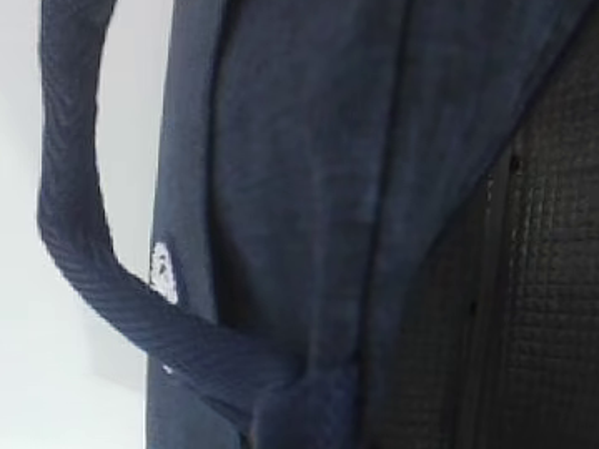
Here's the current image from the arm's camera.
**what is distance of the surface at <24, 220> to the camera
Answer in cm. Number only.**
33.4

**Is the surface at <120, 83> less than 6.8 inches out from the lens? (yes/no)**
No

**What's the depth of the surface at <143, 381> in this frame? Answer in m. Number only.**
0.327

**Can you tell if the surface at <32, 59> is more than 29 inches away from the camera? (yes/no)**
No

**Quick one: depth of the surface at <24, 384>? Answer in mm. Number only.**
331

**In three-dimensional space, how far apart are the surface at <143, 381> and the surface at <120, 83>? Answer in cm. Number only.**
12.1

